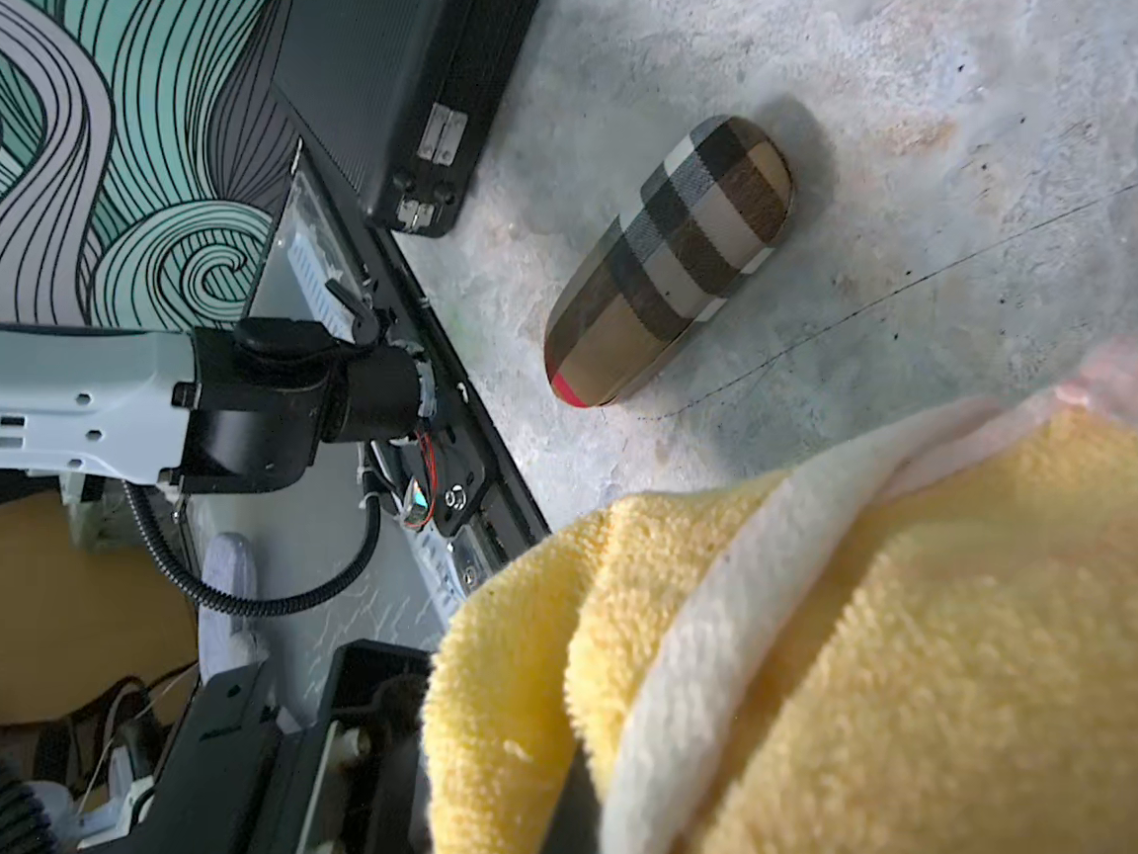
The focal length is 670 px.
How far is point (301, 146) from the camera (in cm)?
62.9
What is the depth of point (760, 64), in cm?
31.2
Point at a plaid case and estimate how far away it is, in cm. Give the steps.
Position in the image: (673, 258)
Edges: (555, 393), (772, 143)
Span in pixels = √((772 - 555)² + (393 - 143)²) = 331 px
Real span ≈ 15.5 cm
Depth = focal length · real span / span in pixels = 670 · 15.5 / 331 = 31.4 cm
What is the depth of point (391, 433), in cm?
45.2
